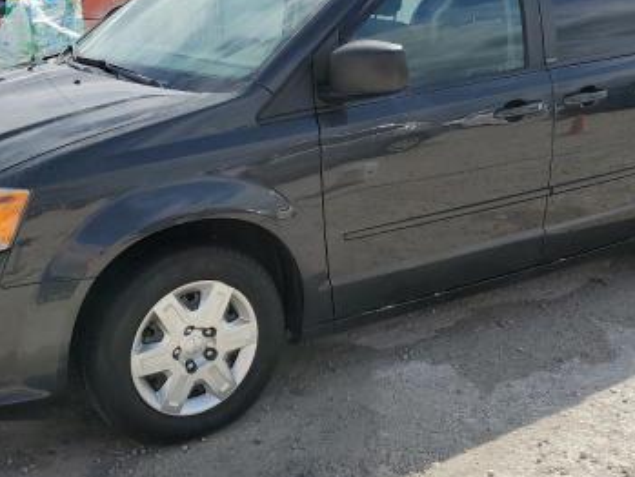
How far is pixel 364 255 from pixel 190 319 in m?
0.75

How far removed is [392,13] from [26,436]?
209cm

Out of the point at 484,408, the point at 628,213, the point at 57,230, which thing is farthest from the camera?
the point at 628,213

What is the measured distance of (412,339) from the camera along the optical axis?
13.8ft

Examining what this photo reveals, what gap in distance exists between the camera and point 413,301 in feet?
12.4

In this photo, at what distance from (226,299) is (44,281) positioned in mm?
644

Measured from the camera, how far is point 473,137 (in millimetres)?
3727

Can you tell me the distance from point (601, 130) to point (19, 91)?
2.49 m

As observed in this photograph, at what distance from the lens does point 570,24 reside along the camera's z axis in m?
4.03

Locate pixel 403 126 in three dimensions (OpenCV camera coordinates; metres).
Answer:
(0.33, -0.43, 3.53)

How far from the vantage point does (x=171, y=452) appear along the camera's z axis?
328 centimetres

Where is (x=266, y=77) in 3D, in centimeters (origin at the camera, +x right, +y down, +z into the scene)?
(-18, -57, 330)

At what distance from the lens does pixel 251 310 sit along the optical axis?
10.9ft

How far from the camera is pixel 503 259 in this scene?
158 inches

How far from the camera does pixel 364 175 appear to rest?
11.4 ft

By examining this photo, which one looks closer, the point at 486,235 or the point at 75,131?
the point at 75,131

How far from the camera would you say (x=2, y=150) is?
299 cm

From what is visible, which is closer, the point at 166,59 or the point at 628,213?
the point at 166,59

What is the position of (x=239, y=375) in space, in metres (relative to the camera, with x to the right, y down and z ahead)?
(-0.28, 0.50, 3.38)

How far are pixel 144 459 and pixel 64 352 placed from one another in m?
0.52

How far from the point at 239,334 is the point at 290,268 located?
311mm

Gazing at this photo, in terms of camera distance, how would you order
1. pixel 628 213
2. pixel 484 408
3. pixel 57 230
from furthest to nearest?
pixel 628 213 > pixel 484 408 > pixel 57 230

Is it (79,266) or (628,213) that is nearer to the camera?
(79,266)
